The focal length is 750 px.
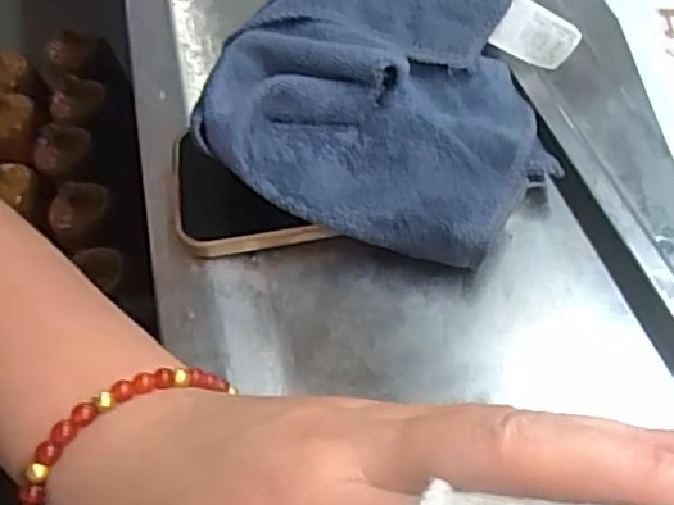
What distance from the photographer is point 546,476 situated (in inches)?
5.69

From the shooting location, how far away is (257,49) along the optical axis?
0.334 m

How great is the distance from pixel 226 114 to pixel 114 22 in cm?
161.1

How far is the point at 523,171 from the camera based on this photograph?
0.331 metres

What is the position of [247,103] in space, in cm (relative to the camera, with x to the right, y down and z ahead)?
(-3.3, -6.0, 32.1)

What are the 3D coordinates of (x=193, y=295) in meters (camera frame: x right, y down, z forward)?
(-0.059, 0.019, 0.347)

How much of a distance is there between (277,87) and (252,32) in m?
0.031

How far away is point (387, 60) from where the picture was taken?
31.0cm

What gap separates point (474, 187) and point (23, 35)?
70.62 inches

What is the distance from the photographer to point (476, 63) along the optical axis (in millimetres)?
362

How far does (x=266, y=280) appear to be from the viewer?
34.5 cm

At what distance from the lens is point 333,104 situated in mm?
325

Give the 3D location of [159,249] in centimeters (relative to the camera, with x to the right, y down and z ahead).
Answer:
(-7.4, -0.1, 35.6)

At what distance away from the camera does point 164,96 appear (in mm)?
423

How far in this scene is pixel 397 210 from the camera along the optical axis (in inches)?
12.52
